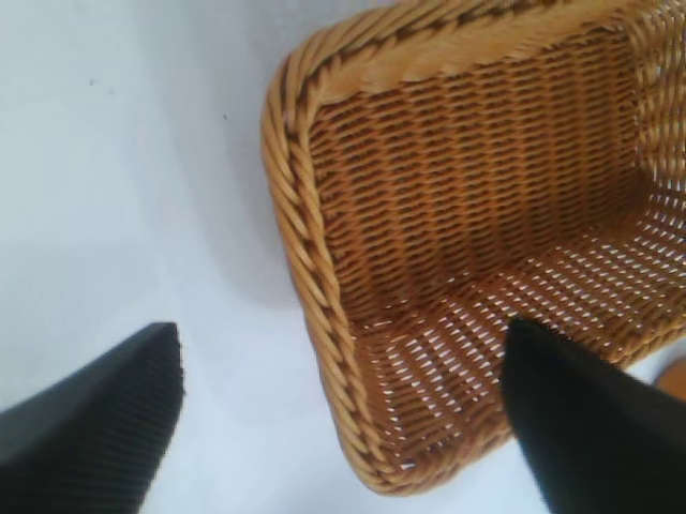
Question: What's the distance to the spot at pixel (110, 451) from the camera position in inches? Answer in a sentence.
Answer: The estimated depth of the spot at pixel (110, 451) from the camera is 3.6 inches.

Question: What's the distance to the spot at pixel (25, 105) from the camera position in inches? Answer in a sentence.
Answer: The estimated depth of the spot at pixel (25, 105) from the camera is 8.6 inches.

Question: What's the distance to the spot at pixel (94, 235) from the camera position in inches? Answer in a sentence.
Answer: The estimated depth of the spot at pixel (94, 235) from the camera is 9.5 inches.

